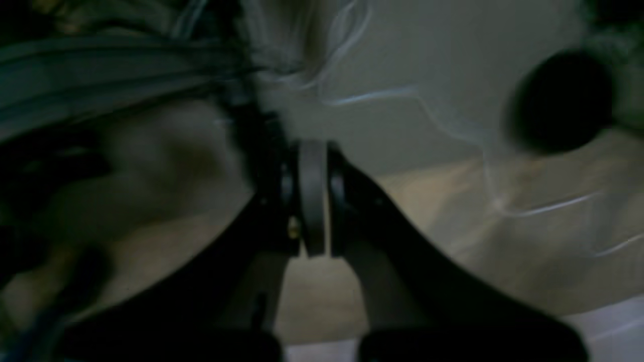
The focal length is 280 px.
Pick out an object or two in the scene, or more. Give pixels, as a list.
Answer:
- round dark blob (558, 101)

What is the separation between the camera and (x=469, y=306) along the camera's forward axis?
5.0 centimetres
